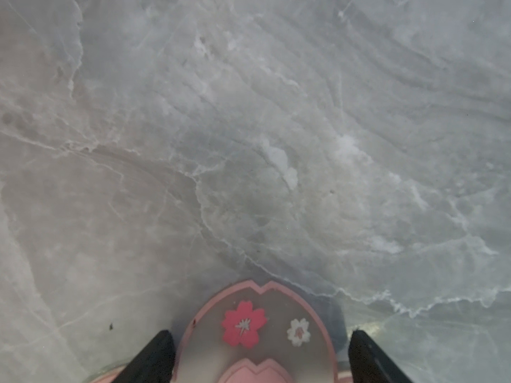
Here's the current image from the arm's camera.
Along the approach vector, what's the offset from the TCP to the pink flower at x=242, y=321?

The pink flower at x=242, y=321 is 0.006 m ahead.

